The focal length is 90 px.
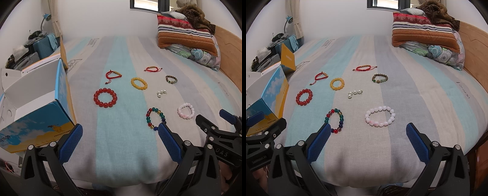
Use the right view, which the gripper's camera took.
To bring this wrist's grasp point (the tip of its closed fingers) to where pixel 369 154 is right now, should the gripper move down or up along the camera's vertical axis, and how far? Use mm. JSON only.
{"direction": "down", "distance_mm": 83}

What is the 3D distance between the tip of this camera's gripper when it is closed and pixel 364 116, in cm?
11.0

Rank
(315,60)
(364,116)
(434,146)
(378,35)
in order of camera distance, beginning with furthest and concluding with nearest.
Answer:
(378,35) → (315,60) → (364,116) → (434,146)

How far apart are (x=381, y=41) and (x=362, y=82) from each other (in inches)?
29.76

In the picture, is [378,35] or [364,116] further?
[378,35]

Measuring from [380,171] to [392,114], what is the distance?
0.480ft

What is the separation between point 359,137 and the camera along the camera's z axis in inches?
7.80

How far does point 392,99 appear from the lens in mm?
280

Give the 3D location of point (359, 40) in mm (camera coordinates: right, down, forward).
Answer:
(-106, -627, 863)

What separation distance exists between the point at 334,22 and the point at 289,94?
1147mm

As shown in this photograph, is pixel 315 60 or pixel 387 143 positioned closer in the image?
pixel 387 143

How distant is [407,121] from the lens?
22.9 centimetres

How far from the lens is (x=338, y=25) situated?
89.6 cm

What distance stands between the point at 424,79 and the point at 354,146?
0.399m

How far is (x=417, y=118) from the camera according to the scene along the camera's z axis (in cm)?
23.3

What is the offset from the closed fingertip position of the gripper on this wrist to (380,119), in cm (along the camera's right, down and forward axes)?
(2.6, 1.7, 10.3)

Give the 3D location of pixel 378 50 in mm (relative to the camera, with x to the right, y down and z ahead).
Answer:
(71, -370, 655)

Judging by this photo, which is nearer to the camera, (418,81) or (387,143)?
(387,143)

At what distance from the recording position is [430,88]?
33.2 centimetres

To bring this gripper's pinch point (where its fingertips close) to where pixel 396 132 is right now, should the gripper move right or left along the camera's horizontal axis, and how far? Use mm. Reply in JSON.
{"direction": "right", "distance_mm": 64}

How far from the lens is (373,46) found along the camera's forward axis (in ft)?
2.409

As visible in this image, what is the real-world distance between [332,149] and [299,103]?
199 mm

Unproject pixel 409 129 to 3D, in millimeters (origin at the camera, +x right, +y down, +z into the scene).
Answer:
(49, 38, 104)

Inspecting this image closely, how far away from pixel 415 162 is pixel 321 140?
193 millimetres

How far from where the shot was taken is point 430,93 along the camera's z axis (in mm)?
309

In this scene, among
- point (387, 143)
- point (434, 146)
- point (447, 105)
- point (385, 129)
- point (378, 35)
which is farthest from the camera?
point (378, 35)

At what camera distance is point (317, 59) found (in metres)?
0.544
